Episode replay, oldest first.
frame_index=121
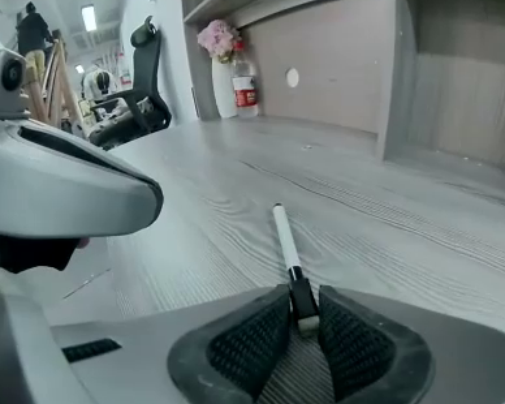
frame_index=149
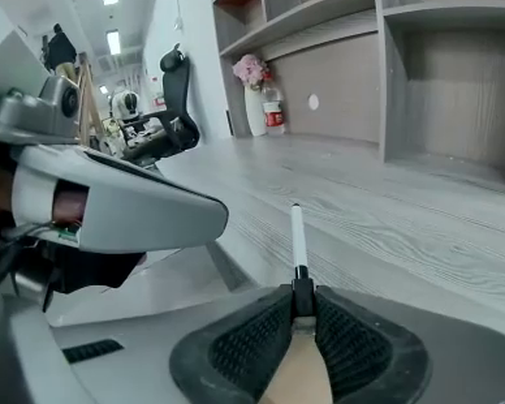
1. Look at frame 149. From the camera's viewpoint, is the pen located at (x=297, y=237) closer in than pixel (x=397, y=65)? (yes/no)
Yes.
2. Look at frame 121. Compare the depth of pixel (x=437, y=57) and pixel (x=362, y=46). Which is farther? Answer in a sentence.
I think pixel (x=362, y=46).
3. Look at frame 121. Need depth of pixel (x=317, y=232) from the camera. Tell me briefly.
6.0 in, roughly.
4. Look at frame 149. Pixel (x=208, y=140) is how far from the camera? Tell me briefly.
63.6 in.
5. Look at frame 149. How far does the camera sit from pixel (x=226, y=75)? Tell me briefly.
Approximately 27.2 in.
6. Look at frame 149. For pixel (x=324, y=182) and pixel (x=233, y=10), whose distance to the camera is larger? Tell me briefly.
Farther: pixel (x=233, y=10)
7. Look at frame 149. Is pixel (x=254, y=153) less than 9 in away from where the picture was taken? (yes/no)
No.
